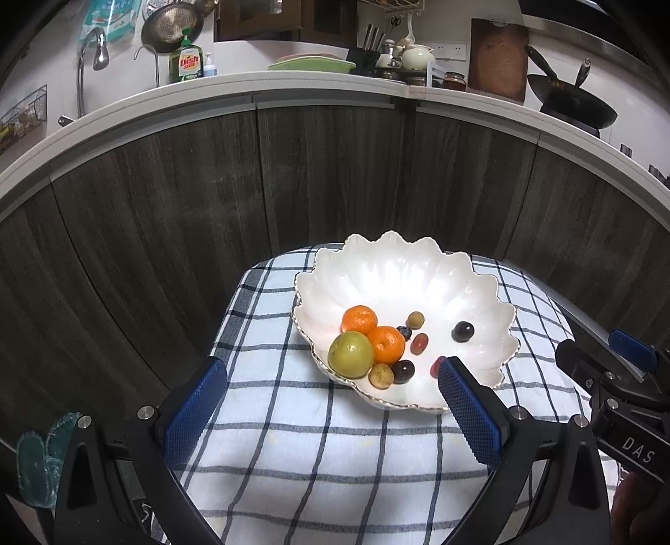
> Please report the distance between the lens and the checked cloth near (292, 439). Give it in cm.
22.2 centimetres
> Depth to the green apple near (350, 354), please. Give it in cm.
24.2 centimetres
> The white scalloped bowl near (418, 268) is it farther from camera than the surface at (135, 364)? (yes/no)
no
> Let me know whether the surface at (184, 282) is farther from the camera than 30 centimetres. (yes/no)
yes
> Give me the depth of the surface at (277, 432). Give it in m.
0.226 metres
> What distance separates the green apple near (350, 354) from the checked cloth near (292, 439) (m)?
0.106 metres
